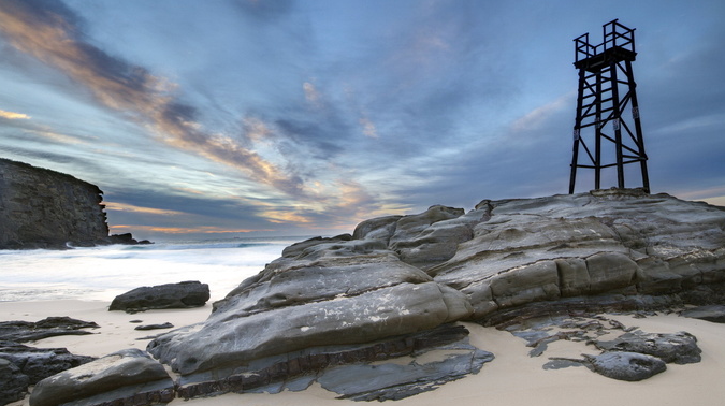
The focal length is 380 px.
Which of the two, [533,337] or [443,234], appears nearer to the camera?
[533,337]

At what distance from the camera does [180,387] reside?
413 cm

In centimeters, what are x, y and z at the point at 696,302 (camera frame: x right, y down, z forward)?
(555, 166, 633)

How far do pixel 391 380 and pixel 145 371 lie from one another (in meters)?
2.74

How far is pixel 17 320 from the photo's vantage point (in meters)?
7.83

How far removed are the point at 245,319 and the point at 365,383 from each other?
72.3 inches

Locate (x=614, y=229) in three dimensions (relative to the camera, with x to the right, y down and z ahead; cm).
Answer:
(496, 52, 745)

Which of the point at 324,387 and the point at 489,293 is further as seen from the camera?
the point at 489,293

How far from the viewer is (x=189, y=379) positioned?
4.24m

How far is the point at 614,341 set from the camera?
4652 millimetres

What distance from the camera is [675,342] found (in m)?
4.33

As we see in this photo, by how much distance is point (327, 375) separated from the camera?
4.23 meters

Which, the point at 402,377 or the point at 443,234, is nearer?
the point at 402,377

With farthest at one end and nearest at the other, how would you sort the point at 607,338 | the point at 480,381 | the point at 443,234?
the point at 443,234, the point at 607,338, the point at 480,381

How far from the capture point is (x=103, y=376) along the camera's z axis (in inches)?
157

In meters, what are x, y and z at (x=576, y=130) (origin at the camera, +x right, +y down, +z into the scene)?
(8.25, -2.79, 14.60)

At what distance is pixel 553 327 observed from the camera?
529 cm

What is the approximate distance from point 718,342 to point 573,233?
2.71 meters

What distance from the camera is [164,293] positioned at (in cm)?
1016

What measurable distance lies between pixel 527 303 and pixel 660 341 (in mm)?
1722

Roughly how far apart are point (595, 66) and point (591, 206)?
843 centimetres

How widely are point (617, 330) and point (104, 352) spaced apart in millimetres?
7402

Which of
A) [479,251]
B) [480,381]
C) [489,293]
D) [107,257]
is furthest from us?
[107,257]
